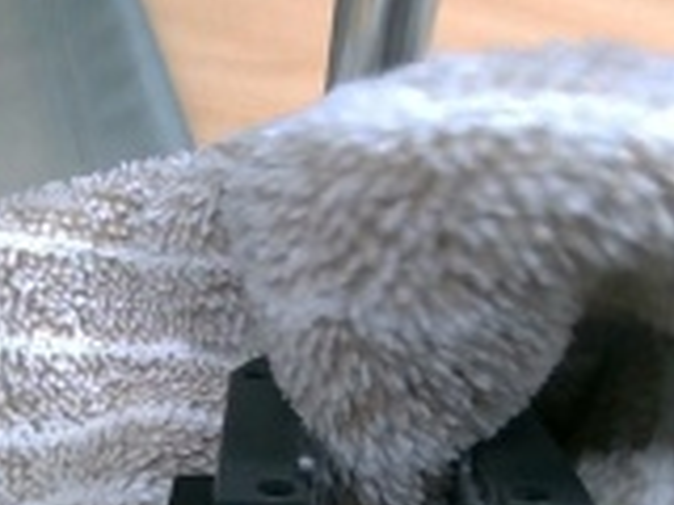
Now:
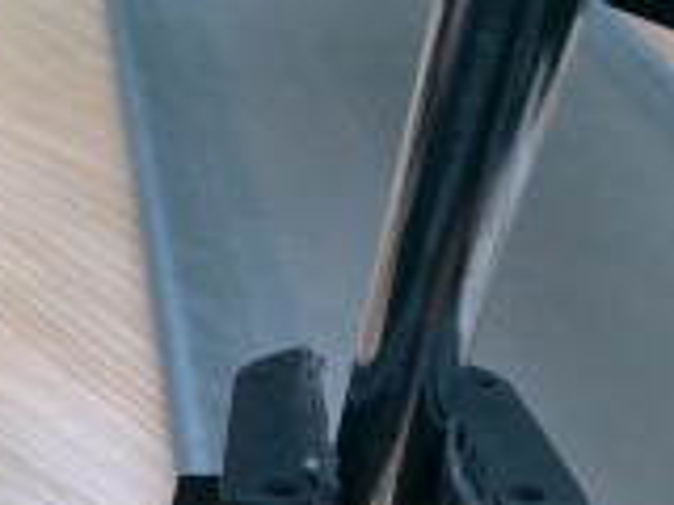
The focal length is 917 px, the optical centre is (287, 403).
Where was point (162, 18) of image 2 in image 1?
out of view
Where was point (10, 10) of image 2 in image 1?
out of view
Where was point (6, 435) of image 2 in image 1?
out of view
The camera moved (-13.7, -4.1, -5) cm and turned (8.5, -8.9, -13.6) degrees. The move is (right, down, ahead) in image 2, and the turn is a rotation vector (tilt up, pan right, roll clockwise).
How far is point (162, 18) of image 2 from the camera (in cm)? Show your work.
Same point in image 1: out of view, so can't triangulate
Depth ~ 42.5 cm
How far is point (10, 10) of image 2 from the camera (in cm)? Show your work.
Same point in image 1: out of view, so can't triangulate
Depth ~ 41.1 cm
